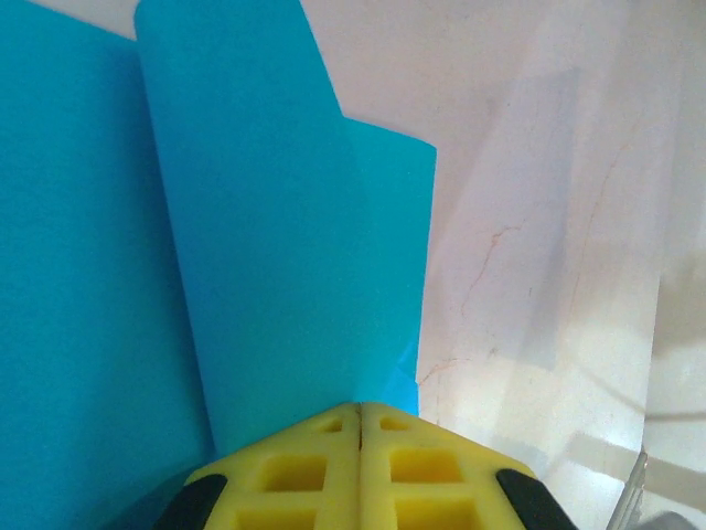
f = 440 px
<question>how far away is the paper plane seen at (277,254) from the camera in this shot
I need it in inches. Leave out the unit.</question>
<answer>2.9</answer>
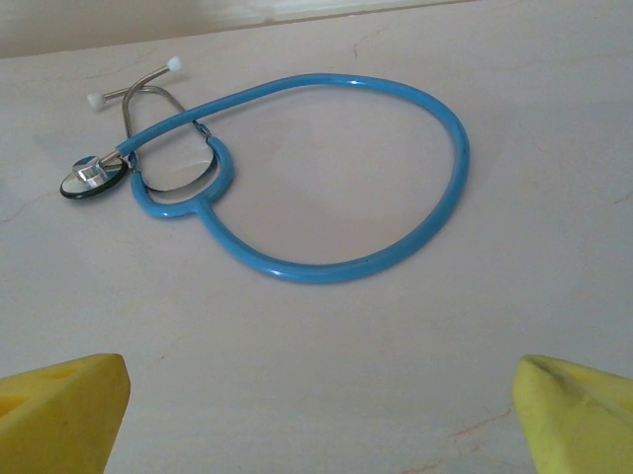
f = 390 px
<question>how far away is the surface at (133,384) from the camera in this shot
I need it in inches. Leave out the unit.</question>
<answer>6.8</answer>
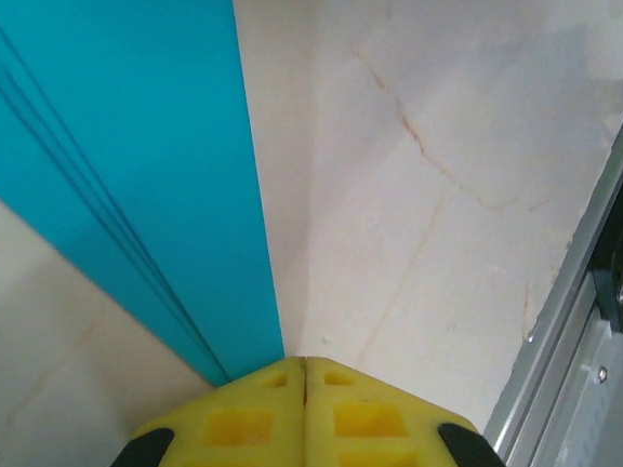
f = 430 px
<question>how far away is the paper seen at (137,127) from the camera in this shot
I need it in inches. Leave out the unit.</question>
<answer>2.6</answer>
